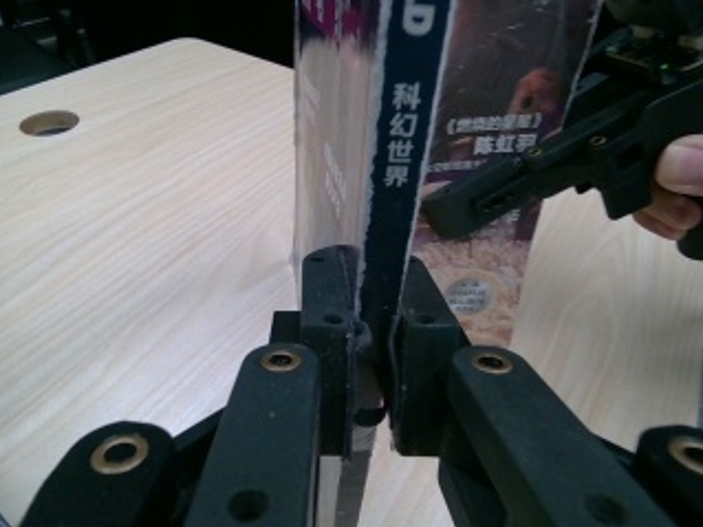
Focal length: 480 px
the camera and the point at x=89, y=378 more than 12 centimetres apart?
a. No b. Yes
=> b
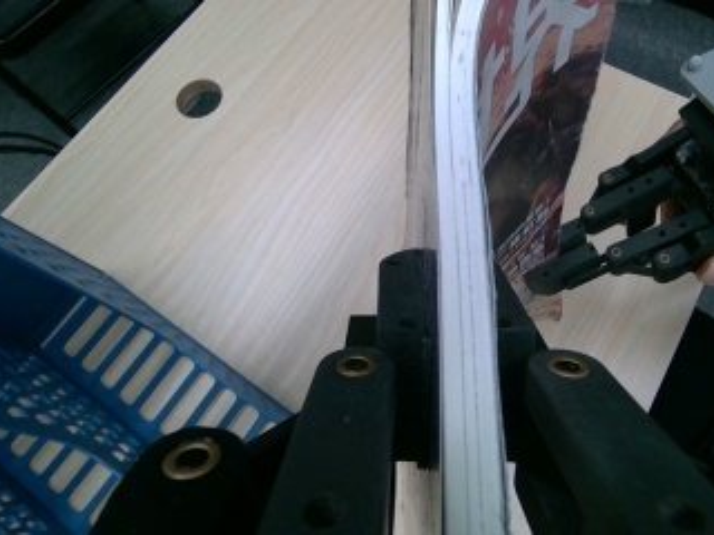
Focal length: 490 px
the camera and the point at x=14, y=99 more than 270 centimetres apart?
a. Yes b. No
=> b
